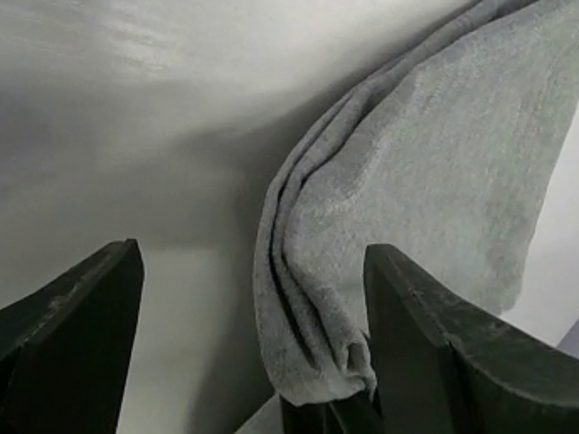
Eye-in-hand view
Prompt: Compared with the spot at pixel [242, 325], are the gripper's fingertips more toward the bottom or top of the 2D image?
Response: top

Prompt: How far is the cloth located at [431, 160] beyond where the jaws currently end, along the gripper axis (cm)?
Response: 9 cm

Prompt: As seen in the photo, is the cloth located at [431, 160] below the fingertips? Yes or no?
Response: no

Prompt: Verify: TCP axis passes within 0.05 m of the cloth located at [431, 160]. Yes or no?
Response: no

